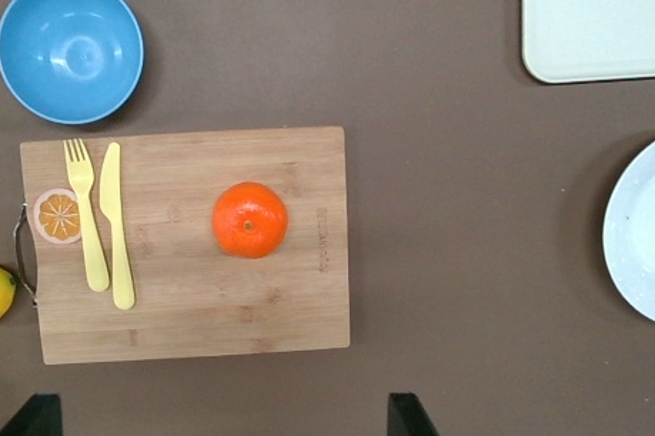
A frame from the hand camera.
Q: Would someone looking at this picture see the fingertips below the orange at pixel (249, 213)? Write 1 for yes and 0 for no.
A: 1
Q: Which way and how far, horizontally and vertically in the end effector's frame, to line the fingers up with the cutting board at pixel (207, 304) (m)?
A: 0.047m to the left and 0.087m down
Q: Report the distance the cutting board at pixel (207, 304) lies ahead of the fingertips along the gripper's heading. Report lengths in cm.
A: 41.3cm
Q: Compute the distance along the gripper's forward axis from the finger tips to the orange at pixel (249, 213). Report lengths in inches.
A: 13.9in
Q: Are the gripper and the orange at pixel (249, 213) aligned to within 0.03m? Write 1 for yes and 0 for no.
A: 1
